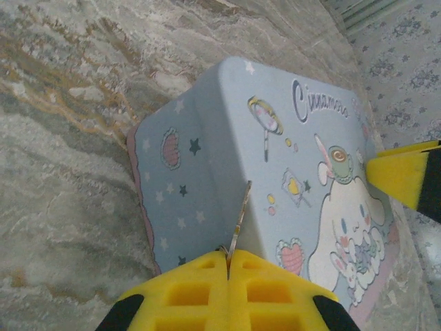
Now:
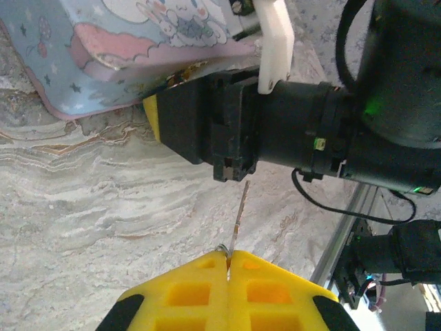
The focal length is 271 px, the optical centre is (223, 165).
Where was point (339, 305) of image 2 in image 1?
on the gripper
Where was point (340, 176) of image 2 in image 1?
moved
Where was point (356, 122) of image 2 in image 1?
moved
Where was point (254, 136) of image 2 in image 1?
moved
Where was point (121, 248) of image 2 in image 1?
out of view
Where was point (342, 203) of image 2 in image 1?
out of view
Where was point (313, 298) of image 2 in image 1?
on the gripper
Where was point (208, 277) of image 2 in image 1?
on the gripper
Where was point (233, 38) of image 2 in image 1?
moved
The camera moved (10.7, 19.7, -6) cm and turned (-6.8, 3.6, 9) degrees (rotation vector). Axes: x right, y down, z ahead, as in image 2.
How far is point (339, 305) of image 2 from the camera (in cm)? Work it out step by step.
Match in image 1: it moves with the camera, so can't triangulate
Depth by eye ~ 6.0 cm
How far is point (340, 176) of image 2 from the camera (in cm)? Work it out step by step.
Match in image 1: it moved, so can't triangulate
Depth by eye ~ 16.3 cm
